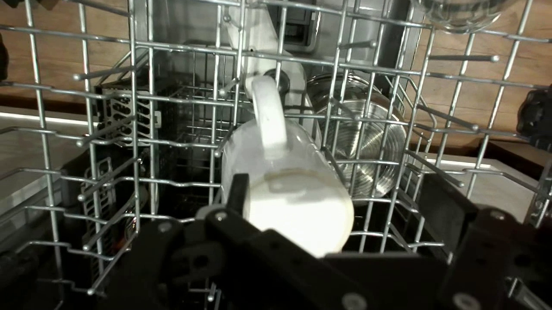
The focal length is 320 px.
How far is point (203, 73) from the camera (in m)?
0.68
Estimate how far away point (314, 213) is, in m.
0.17
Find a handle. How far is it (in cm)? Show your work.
Position in the image: (267, 102)
Edge pixels: (256, 119), (282, 114)
Size in the image = √((282 − 256)² + (119 − 114)²) = 26 px
Physical size ≈ 1.5 cm
Depth = focal length × physical size ÷ size in the image = 320 × 1.5 ÷ 26 = 18.5 cm
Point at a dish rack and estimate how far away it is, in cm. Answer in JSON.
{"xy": [208, 100], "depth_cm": 29.6}
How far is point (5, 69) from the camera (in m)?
0.28
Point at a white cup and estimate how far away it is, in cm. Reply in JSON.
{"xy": [298, 201], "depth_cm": 16.5}
